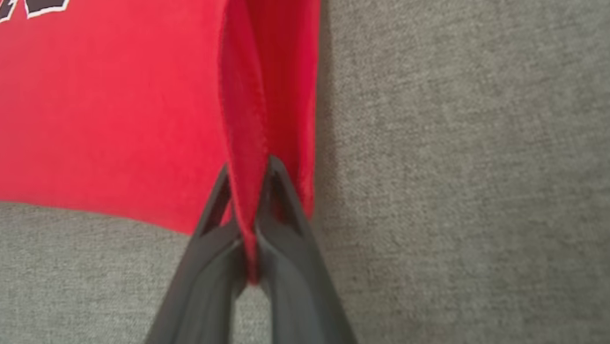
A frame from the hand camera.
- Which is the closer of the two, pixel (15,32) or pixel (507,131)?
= pixel (507,131)
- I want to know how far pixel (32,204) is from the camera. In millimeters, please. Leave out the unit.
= 161
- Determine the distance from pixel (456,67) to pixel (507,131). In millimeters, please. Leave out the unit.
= 18
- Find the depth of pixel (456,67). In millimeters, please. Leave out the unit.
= 99
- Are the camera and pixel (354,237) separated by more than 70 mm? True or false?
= True.
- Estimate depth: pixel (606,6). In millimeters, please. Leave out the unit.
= 87
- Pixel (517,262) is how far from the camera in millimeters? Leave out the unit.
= 91
